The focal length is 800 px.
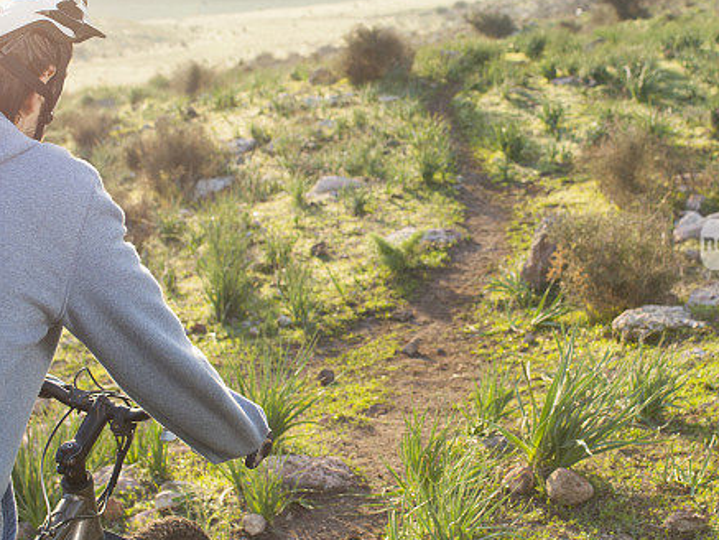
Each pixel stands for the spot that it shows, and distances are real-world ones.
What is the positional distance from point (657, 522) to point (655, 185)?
4.34 meters

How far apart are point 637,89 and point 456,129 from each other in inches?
95.6

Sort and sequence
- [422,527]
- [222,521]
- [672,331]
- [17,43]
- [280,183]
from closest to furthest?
[17,43] → [422,527] → [222,521] → [672,331] → [280,183]

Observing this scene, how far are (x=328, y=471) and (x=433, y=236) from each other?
11.7 ft

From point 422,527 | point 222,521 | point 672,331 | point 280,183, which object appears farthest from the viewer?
point 280,183

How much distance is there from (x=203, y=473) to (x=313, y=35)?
35.4 meters

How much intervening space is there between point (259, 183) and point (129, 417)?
6992 millimetres

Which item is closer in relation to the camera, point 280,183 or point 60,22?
point 60,22

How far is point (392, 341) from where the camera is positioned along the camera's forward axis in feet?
18.0

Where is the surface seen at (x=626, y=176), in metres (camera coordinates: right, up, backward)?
(2.43, 0.85, -7.17)

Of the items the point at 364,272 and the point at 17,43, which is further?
the point at 364,272

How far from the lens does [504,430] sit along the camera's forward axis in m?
3.51

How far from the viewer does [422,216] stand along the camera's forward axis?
7587 mm

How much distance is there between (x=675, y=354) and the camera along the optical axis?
434cm

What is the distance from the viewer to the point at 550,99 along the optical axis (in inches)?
435

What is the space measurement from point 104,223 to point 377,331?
4315 millimetres

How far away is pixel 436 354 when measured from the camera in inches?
205

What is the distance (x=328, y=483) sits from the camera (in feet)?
12.3

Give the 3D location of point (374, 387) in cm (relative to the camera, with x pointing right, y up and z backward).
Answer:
(9, -70, -484)

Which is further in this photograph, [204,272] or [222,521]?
[204,272]

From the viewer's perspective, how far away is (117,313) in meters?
1.43

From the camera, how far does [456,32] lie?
82.9 ft

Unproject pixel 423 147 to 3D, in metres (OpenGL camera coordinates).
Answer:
(0.70, 1.33, -8.64)
